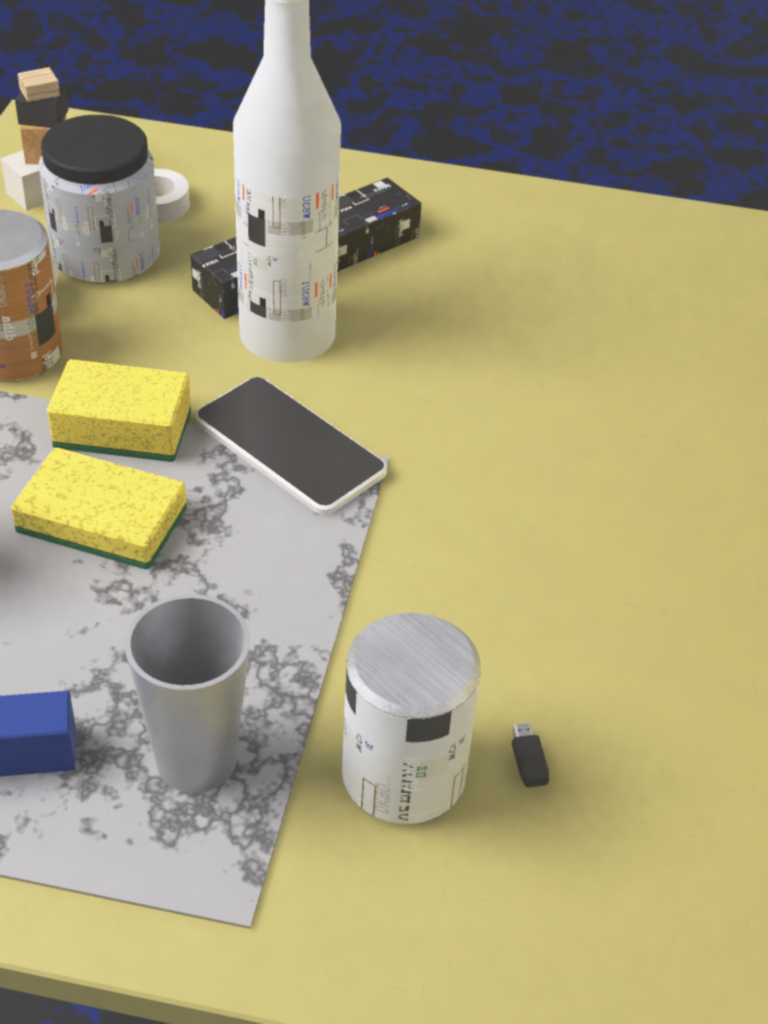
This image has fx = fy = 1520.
shallower of the sponge @ column 120, row 410 and the plug @ column 529, row 756 - the plug
the jar @ column 99, row 198 distance from the plug @ column 529, row 756 - 22.1 inches
depth of the surface at column 314, row 845 - 34.4 inches
depth order the can @ column 409, row 716 vs the jar @ column 99, row 198 - farther - the jar
the surface at column 33, row 611 or the surface at column 746, row 257 in front - the surface at column 33, row 611
true distance the sponge @ column 120, row 410 to the surface at column 746, row 257 - 22.4 inches
